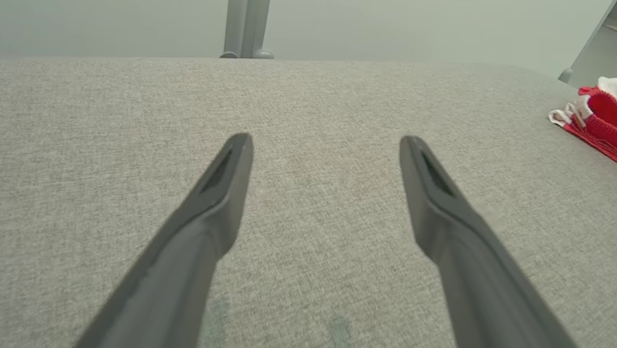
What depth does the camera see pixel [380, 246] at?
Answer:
Maybe 0.183m.
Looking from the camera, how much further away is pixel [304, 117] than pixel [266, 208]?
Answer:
Close to 0.073m.
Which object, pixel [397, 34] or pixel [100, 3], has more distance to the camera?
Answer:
Pixel [397, 34] is further.
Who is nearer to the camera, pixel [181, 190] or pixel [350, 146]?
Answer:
That's pixel [181, 190].
